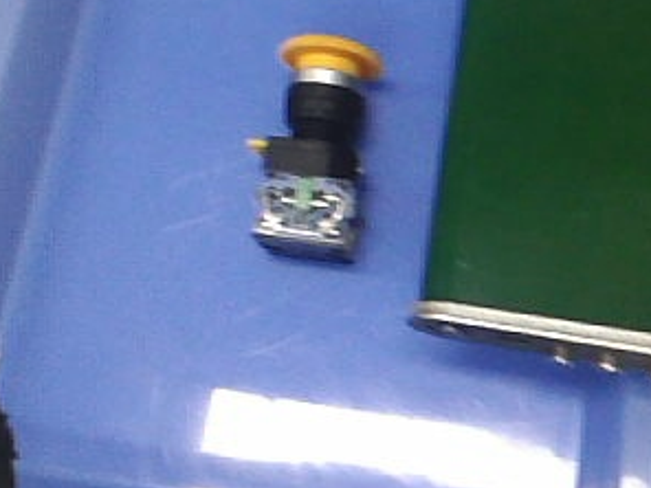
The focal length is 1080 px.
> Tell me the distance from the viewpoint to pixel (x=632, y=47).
The depth is 33.1 cm.
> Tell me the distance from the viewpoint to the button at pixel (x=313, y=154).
The depth is 37.3 cm.
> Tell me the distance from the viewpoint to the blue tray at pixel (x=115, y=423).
The depth is 38.9 cm.
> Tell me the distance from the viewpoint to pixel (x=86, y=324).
The depth is 40.1 cm.
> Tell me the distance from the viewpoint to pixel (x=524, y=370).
The depth is 36.8 cm.
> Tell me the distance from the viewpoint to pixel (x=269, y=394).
The depth is 38.2 cm.
